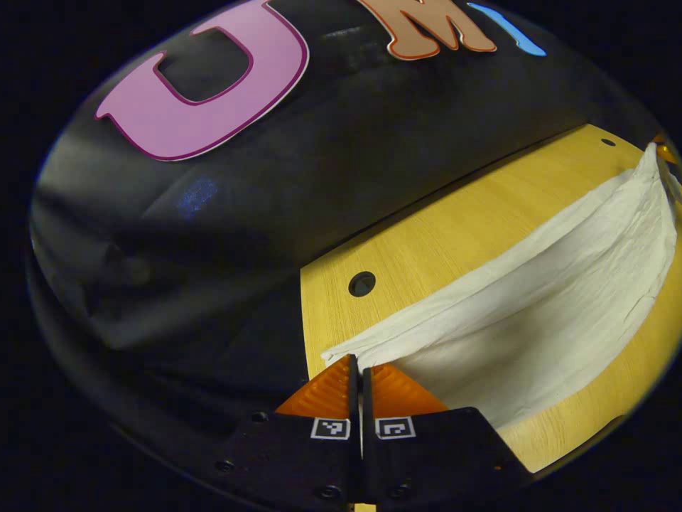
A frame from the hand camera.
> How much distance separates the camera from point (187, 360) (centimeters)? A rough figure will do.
41 centimeters.
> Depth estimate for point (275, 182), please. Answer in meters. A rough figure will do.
0.35 meters.
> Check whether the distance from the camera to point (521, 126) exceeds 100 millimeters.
Yep.
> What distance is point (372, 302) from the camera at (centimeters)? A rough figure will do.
39 centimeters.
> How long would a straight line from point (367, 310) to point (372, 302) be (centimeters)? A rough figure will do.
2 centimeters.
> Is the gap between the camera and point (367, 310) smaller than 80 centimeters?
Yep.
